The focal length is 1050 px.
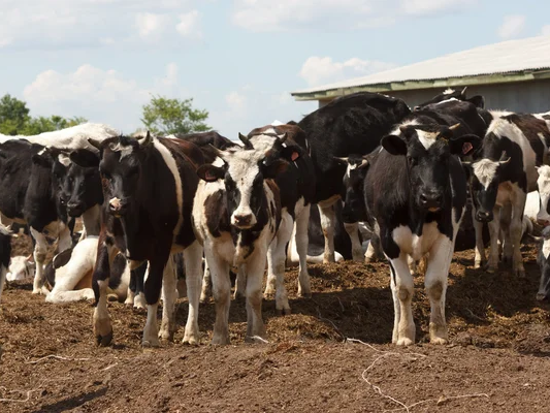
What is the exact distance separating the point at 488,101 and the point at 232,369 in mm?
16826

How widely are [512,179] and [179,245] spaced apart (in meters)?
6.43

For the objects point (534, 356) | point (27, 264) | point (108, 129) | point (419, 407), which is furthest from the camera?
point (27, 264)

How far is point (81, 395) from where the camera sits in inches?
361

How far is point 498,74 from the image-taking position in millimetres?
23162

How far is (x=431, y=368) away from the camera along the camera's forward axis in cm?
822

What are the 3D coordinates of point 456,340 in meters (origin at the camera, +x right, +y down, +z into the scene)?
(1.85, 1.36, 10.76)

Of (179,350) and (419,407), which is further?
(179,350)

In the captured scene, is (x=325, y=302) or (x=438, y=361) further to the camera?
(x=325, y=302)

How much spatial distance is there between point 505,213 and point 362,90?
11.5 m

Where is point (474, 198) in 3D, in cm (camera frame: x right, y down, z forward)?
(294, -11, 1558)

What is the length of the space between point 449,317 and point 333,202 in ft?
13.6

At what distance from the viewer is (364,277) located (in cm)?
1536

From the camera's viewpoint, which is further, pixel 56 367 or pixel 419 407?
pixel 56 367

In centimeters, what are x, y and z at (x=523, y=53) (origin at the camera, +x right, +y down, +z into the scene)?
(673, -415, 2857)

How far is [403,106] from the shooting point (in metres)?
17.1

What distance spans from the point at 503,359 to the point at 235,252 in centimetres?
311

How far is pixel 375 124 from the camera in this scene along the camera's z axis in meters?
16.7

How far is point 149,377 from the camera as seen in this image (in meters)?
9.05

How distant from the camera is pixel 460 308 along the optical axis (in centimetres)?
1383

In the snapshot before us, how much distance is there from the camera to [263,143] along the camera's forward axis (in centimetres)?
1127

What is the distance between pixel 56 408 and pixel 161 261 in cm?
253

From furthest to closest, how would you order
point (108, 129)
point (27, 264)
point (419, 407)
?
point (27, 264) → point (108, 129) → point (419, 407)
